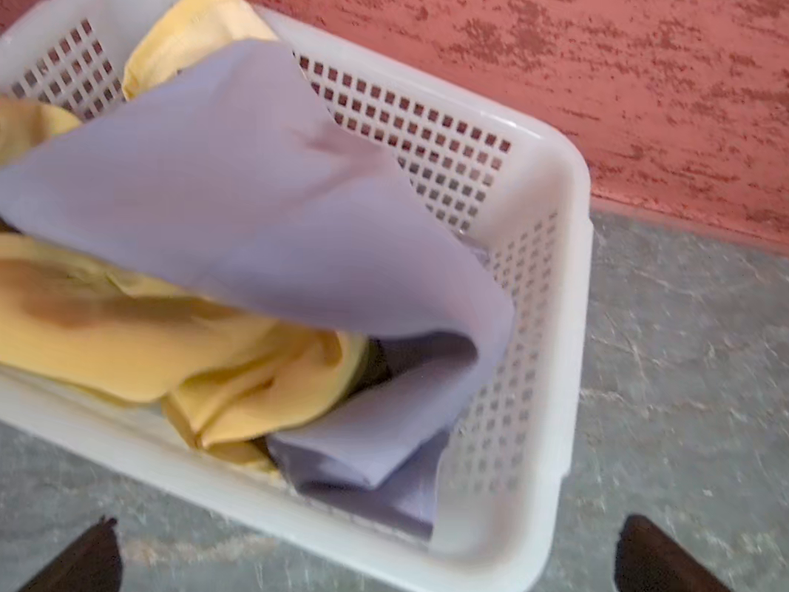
if the hand moves 100 millimetres straight ahead, does it still fall short of the white basket at (500, 177)
(Y/N)
Y
Side offset from my fingertips to the white basket at (500, 177), in millimetres? Say it as you would aloud.
right: ninety-two millimetres
